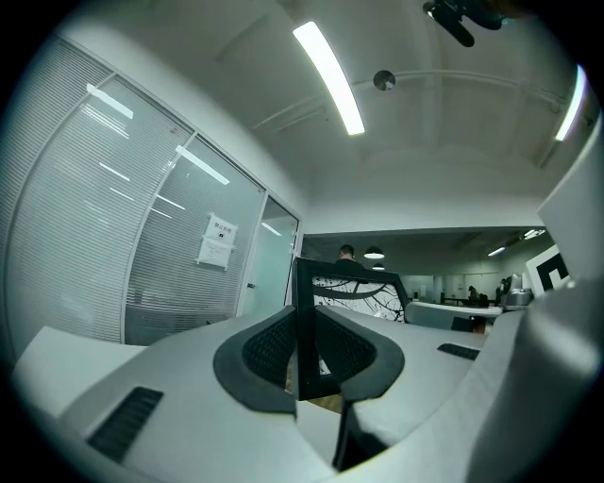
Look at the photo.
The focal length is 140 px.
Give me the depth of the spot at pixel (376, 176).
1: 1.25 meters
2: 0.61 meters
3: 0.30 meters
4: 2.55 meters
4
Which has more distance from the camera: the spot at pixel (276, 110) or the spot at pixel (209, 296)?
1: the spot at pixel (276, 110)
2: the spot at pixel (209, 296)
1
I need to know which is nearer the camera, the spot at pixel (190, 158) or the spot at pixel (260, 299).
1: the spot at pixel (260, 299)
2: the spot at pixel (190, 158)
2
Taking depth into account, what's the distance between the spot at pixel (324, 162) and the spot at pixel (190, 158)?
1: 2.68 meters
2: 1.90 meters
1
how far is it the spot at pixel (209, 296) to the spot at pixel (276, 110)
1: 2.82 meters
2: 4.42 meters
1
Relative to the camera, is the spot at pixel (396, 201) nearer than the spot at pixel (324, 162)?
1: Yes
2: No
1
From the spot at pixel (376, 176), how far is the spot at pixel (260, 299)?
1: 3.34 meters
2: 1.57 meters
1
